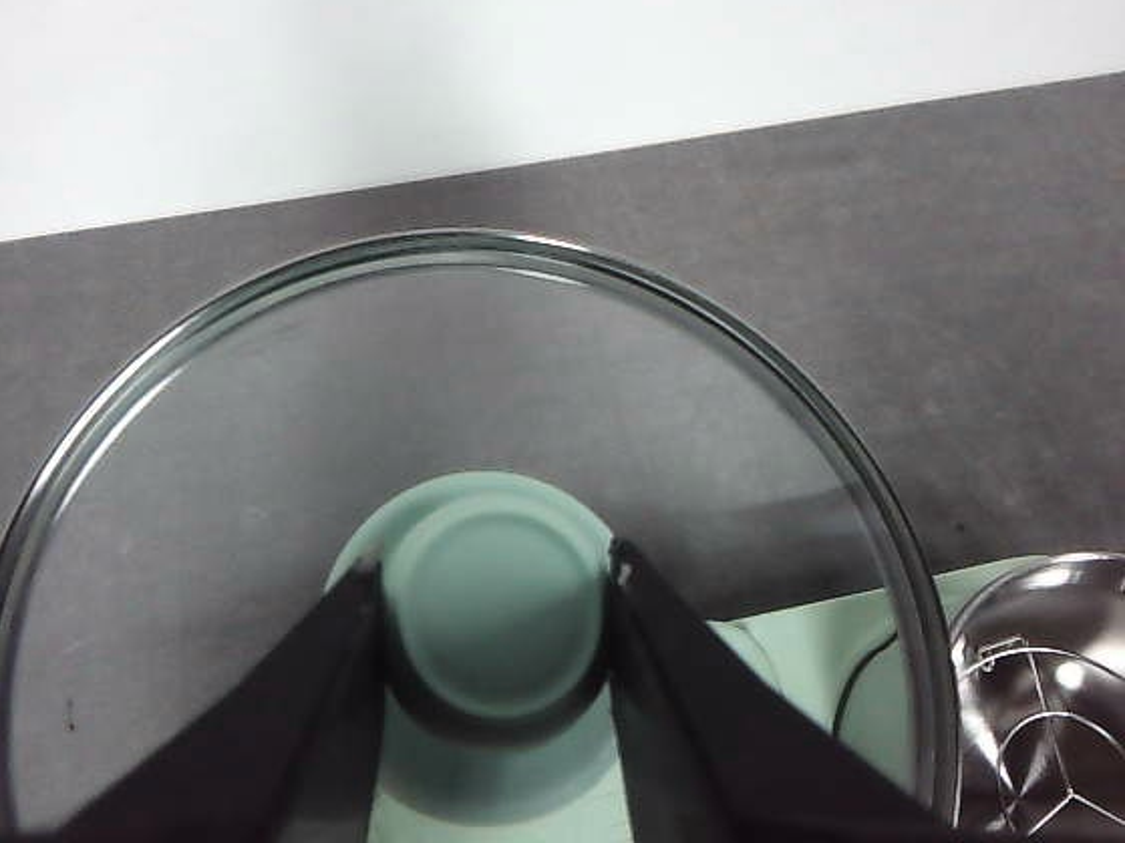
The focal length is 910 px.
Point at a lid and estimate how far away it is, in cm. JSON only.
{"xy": [586, 415], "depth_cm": 47.7}
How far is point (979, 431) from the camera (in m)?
0.520
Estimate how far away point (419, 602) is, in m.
0.107
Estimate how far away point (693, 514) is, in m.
0.461
